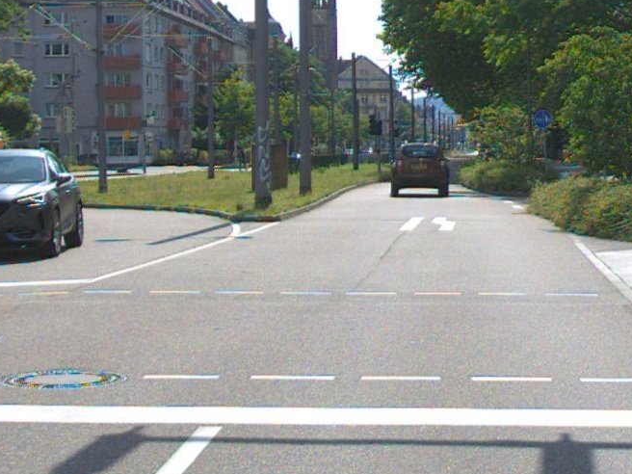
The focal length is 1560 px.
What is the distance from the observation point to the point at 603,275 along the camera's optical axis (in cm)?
1826

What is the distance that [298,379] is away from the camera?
1010 cm

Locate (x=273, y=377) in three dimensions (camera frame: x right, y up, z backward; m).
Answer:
(-0.26, -0.85, -10.19)

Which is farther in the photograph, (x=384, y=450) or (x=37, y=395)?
(x=37, y=395)

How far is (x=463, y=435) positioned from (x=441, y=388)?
150 centimetres

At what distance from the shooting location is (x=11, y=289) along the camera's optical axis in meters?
17.3

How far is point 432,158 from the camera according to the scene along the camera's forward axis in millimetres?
47880

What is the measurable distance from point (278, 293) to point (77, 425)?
24.3ft

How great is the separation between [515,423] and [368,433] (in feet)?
2.79

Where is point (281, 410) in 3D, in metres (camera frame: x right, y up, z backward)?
(-0.19, -0.93, -8.92)

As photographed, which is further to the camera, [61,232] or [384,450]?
[61,232]

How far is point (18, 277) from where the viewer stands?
1878cm

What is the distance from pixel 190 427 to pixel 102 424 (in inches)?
19.1

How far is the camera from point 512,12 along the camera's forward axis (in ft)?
183

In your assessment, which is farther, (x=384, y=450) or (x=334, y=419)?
(x=334, y=419)

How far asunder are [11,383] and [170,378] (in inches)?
38.1

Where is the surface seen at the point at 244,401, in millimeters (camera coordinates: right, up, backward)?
(-404, -897, -9156)

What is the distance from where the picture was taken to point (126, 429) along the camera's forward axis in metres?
8.46

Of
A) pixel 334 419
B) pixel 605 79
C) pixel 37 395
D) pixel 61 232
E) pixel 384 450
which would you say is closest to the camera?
pixel 384 450

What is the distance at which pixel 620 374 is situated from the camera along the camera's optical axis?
10117 mm

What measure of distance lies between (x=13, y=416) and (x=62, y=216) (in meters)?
14.4

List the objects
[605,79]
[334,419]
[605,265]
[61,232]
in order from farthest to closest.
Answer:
[605,79] → [61,232] → [605,265] → [334,419]

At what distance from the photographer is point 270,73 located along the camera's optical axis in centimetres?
3475
